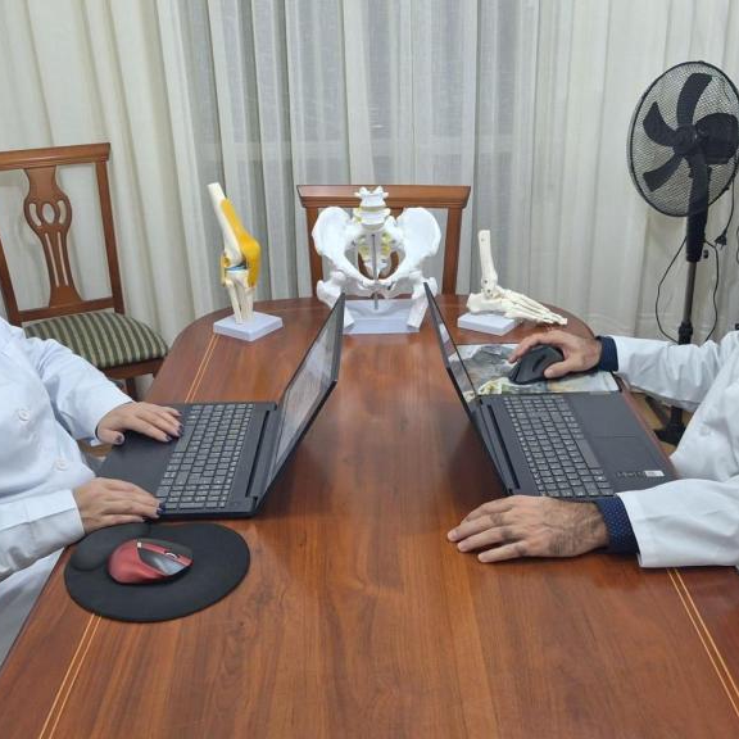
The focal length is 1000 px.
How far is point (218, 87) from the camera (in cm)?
265.2
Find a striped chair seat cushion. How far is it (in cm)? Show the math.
Pixel: (101, 336)
Opposite edges: (25, 325), (167, 348)
Size in the image = sqrt((167 - 25)^2 + (348 - 325)^2) = 144 px
True size: about 36.1 cm
Distance from the camera = focal length * true size / size in the image = 1000 * 36.1 / 144 = 250.7 cm
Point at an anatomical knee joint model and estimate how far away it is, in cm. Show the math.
Pixel: (235, 257)
Opposite edges: (217, 182), (249, 318)
Size in the image = sqrt((249 - 217)^2 + (318 - 182)^2) = 140 px
True size: about 26.3 cm
Distance from the camera = focal length * true size / size in the image = 1000 * 26.3 / 140 = 187.9 cm
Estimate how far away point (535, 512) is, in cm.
123.4
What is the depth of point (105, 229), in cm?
271.5
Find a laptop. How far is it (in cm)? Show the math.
Pixel: (556, 435)
Opposite edges: (443, 362), (674, 477)
Size in the image = sqrt((674 - 443)^2 + (477 - 362)^2) = 258 px
True size: about 36.3 cm
Distance from the camera = focal length * true size / size in the image = 1000 * 36.3 / 258 = 140.7 cm
